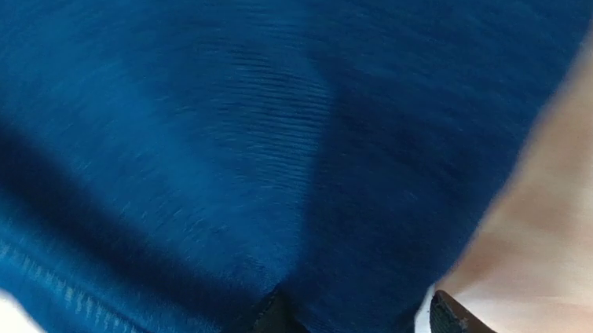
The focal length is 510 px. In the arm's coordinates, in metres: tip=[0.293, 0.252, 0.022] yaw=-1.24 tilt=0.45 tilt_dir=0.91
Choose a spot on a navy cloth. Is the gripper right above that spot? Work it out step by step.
Navy cloth: at (182, 131)
Going straight down, the gripper lands at: (361, 292)
Offset right in the picture ≈ -0.050 m
Offset up in the picture ≈ 0.046 m
Picture right, in the arm's axes = (cos(yaw), sin(yaw)) = (cos(-1.24), sin(-1.24)) = (0.325, -0.946)
Picture up, in the arm's axes = (-sin(yaw), cos(yaw)) = (0.946, 0.325)
Move = offset right × picture right + offset up × picture up = -0.050 × (0.325, -0.946) + 0.046 × (0.946, 0.325) = (0.027, 0.062) m
New position = tip + move = (0.293, 0.252) + (0.027, 0.062) = (0.320, 0.314) m
Distance to move = √(0.027² + 0.062²) = 0.068 m
Lined up (within 0.02 m)? 0.068 ≥ 0.02, so no
